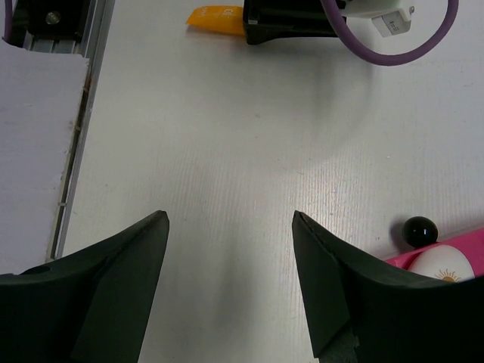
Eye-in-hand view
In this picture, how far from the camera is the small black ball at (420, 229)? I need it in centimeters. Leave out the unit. 27.7
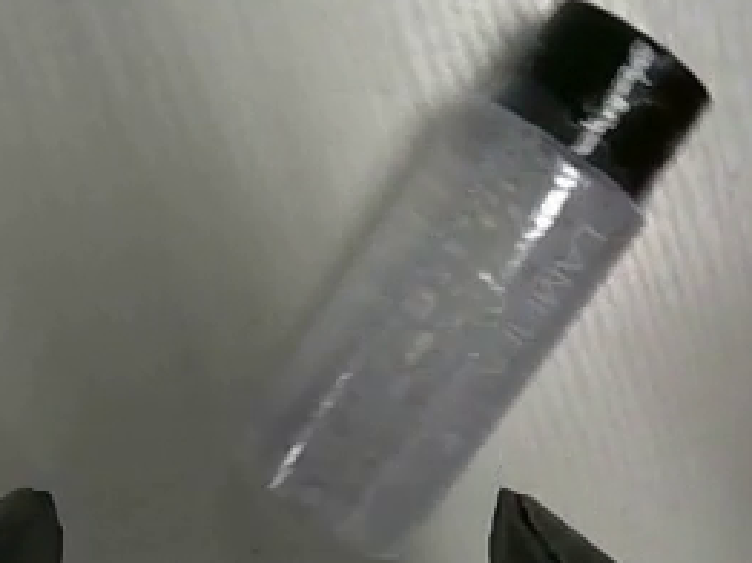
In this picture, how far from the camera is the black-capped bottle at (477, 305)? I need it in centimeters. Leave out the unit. 18.0
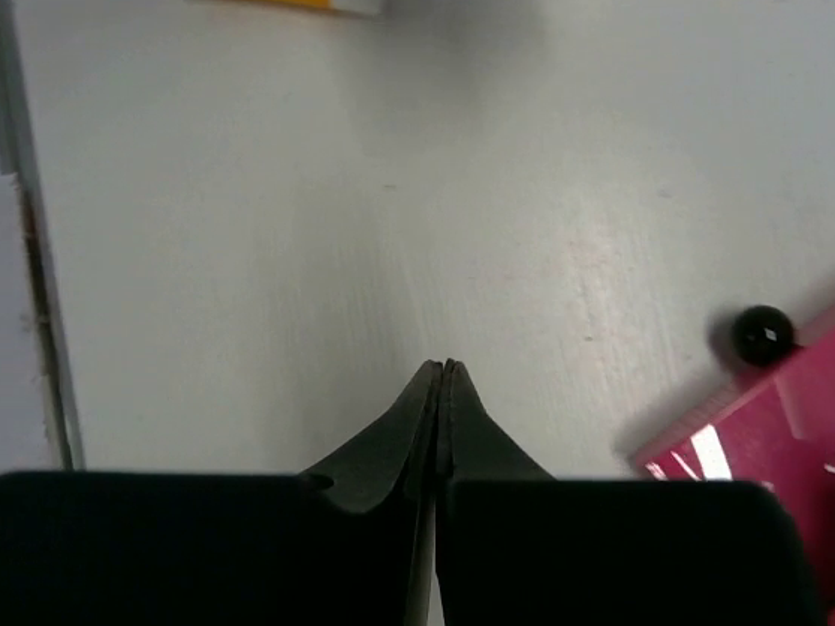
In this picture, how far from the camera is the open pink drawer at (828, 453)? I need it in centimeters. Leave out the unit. 29.8
